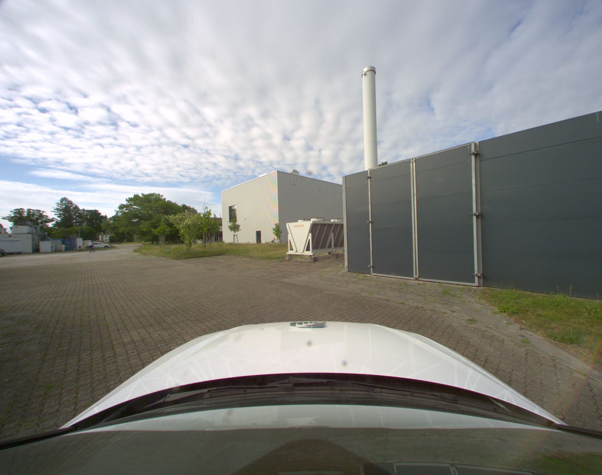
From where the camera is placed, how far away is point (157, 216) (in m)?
65.8

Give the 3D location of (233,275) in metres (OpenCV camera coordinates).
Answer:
(-3.27, 1.77, 10.20)

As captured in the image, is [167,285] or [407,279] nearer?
[407,279]

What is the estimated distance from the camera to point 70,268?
15.2 metres

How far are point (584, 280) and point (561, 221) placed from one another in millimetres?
1250

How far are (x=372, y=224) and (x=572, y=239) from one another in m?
4.57

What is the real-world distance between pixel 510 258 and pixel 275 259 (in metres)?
13.4

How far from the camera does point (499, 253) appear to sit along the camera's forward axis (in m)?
5.58

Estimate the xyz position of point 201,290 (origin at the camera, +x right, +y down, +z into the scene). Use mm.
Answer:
(-3395, 1737, 7348)

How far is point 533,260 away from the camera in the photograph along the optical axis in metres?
5.19

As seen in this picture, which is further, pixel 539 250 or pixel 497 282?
pixel 497 282

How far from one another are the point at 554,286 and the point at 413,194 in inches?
147

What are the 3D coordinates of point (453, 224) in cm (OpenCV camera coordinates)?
(405, -32, 615)

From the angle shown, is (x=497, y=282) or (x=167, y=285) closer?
(x=497, y=282)

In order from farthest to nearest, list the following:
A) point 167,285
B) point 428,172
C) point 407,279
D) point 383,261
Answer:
point 167,285 → point 383,261 → point 407,279 → point 428,172

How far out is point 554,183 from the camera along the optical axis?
16.1 ft

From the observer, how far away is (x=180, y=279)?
9.84 m

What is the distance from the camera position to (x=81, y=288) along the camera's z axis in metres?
8.44

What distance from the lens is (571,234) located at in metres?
4.77

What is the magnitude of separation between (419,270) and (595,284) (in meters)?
3.31

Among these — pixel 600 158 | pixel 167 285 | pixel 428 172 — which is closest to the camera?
pixel 600 158

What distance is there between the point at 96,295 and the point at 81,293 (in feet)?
2.49

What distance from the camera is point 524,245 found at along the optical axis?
208 inches
